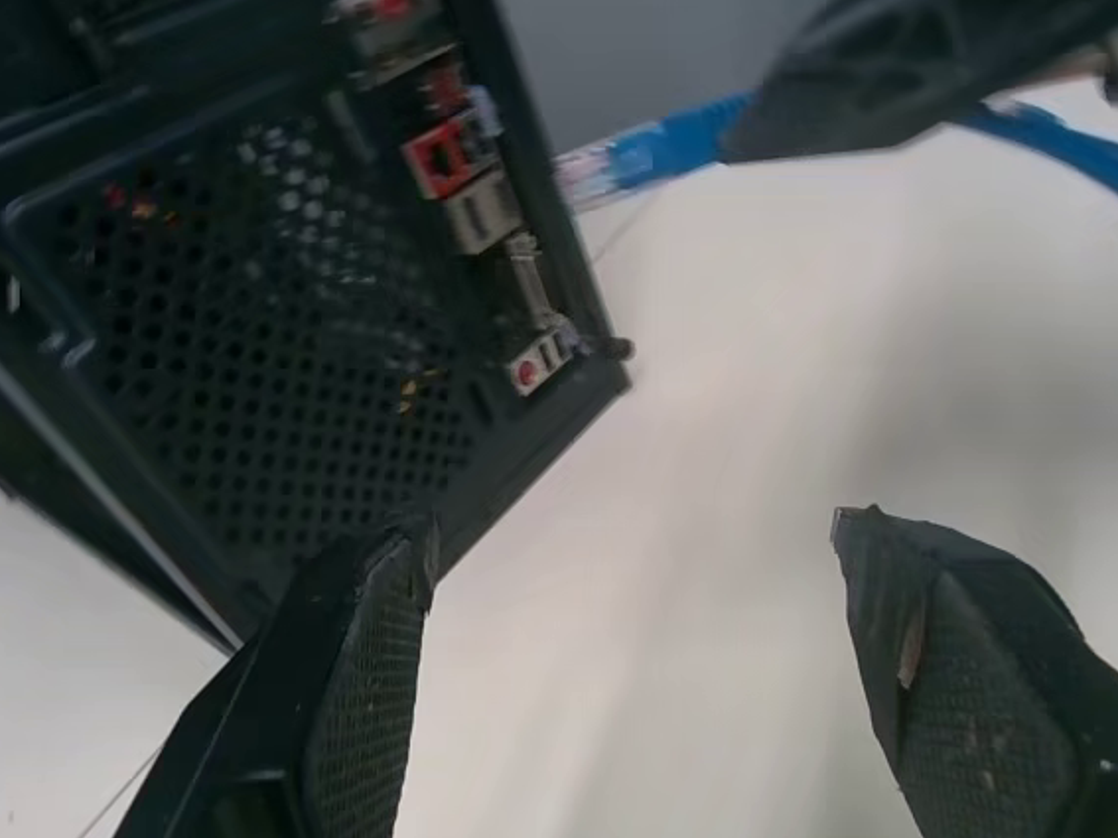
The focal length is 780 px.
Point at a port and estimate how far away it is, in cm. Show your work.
Position in the image: (484, 215)
Edges: (467, 187), (499, 239)
Apparent size = √((499 − 467)² + (239 − 187)²) = 61 px
Real size ≈ 2.1 cm
Depth = focal length × real size / apparent size = 780 × 2.1 / 61 = 26.9 cm
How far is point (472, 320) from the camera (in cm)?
27.4
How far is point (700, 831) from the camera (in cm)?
17.7
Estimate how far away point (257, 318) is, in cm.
21.6
